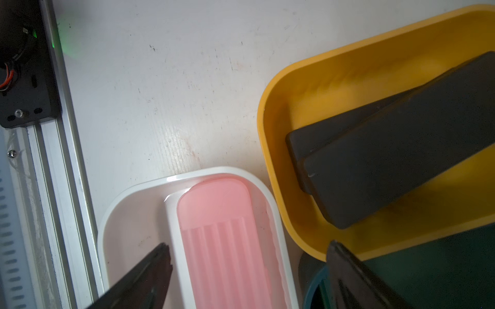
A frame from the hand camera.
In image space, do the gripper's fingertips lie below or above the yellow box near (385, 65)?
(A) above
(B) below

B

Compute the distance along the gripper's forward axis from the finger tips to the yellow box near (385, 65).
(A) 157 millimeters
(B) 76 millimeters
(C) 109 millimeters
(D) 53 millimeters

A

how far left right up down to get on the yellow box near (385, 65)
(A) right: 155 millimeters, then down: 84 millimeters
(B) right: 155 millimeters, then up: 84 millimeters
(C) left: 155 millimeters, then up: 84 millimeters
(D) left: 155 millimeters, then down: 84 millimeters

B

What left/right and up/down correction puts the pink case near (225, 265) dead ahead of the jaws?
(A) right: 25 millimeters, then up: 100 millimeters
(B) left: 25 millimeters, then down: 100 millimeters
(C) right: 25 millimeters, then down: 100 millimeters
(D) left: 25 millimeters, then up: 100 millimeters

B

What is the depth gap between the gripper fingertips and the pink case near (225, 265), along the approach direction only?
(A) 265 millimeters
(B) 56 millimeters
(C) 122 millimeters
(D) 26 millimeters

B

